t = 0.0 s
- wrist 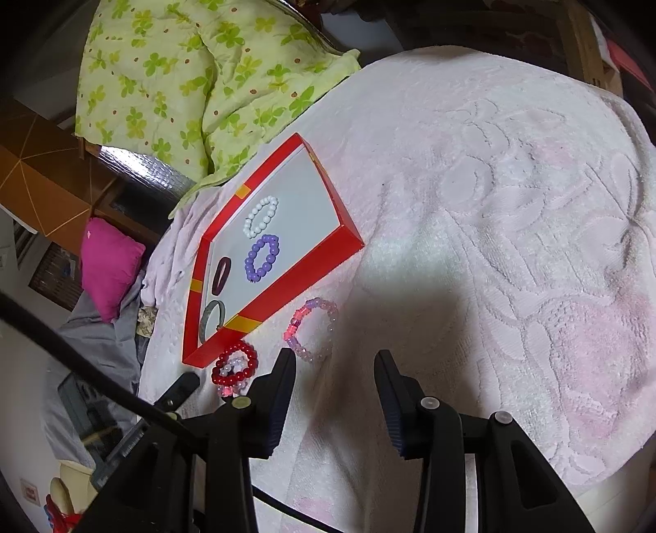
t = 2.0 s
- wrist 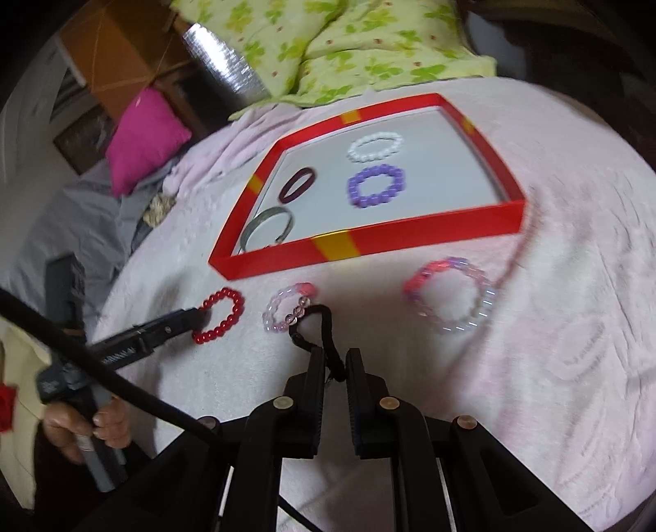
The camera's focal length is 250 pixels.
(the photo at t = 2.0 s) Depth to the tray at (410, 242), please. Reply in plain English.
I'd say 16.4 cm.
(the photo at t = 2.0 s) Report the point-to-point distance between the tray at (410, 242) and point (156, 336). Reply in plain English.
Roughly 21.1 cm.
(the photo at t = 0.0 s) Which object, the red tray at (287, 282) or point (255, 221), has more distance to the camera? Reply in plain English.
That's point (255, 221).
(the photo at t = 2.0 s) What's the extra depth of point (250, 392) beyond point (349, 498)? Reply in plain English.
I'd say 6.1 cm.
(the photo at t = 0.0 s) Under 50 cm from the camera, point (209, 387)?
yes
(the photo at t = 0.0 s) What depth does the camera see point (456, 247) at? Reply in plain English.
14.7 cm, roughly.
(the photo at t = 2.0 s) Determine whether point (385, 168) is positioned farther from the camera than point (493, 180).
yes
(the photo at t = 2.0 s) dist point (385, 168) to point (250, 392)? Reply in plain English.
About 22.7 cm, straight-line.
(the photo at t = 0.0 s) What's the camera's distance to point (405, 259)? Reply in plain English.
Depth: 16.8 cm.
